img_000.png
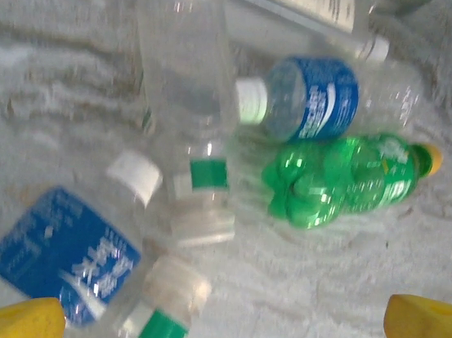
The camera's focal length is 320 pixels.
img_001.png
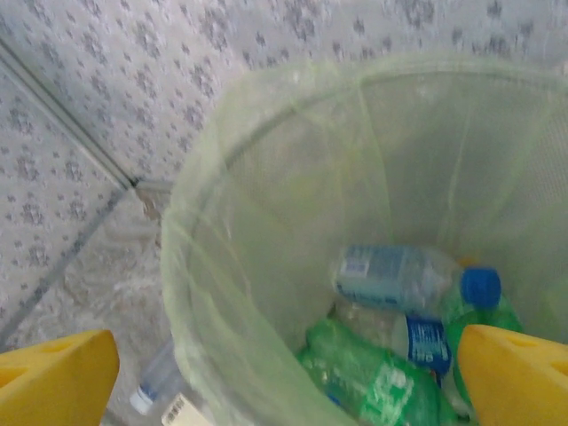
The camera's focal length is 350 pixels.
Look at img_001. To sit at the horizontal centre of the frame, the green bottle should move left.
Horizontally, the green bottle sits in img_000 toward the right.
